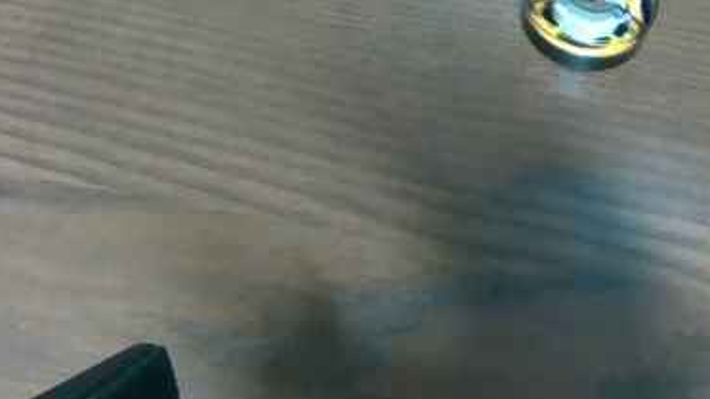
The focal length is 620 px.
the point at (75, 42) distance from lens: 9.1 inches
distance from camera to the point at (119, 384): 3.6 inches
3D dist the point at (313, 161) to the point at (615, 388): 4.4 inches
